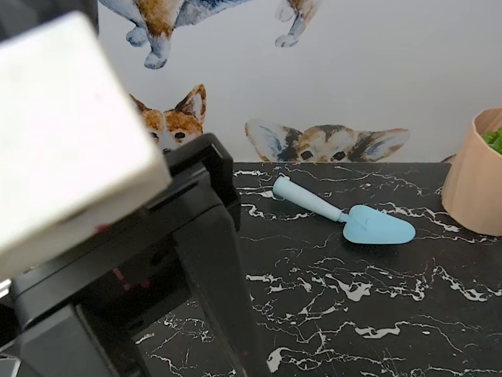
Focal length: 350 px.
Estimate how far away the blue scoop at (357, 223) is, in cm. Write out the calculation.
Actual size ~ 18.9 cm
Edges: (273, 192), (407, 242)
Size in the image = sqrt((407 - 273)**2 + (242 - 192)**2) = 143 px
Distance = focal length * actual size / size in the image = 350 * 18.9 / 143 = 46.3 cm
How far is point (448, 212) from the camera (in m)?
0.515
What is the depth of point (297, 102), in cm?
56.2
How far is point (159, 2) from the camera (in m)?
0.455
